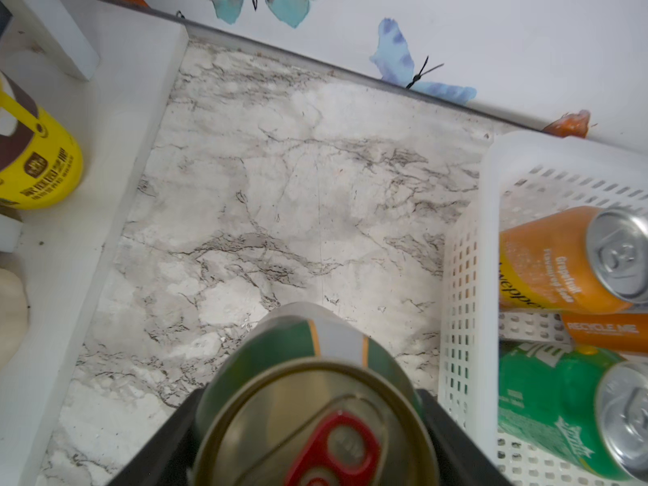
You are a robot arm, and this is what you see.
Under 600 mm from the camera, the spot at (444, 126)?
yes

Taking depth into account, what's the distance between the white shelf at pixel (134, 126) and the yellow bottle at pixel (0, 138)?
around 99 mm

How far back from the lens is the spot at (442, 324)?
around 255 mm

I want to know how far the white shelf at pixel (134, 126) is from the camera.
around 241 mm

Estimate, in the real 3D scene, the distance from the spot at (105, 267) to the spot at (276, 356).
around 231 mm

From where this photo was taken, how far away is the spot at (605, 132)?
around 348 mm

How much distance separates the camera from the spot at (167, 324)?
around 222 mm

